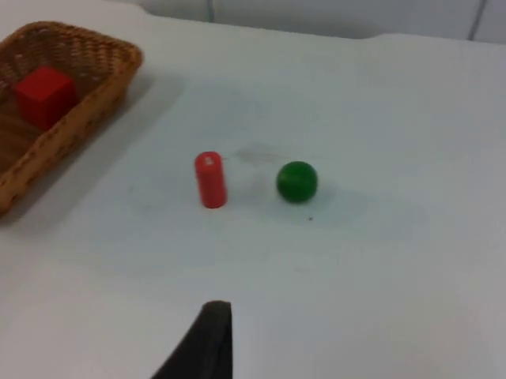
xyz of the cylinder relative to the camera, in inches, axes x right, y down, z forward.
(-1.6, -0.9, 19.2)
What is the camera-relative position of the ball, in inches, with the axes x right, y down, z forward?
(1.8, -0.8, 19.6)
